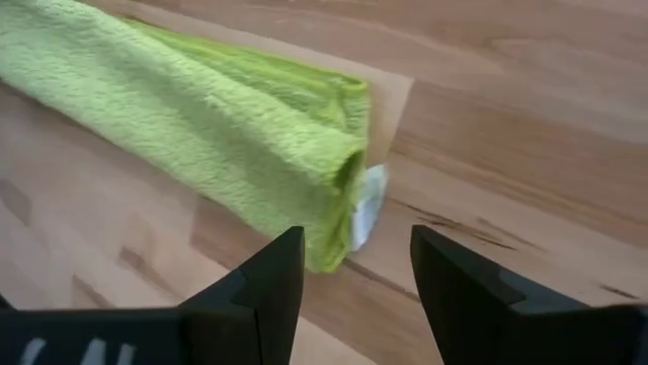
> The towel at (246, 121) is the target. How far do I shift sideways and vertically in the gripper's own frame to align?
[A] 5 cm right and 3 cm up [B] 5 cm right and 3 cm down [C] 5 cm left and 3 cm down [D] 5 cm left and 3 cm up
[D] 5 cm left and 3 cm up
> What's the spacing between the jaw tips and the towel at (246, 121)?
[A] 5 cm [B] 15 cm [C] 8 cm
[C] 8 cm
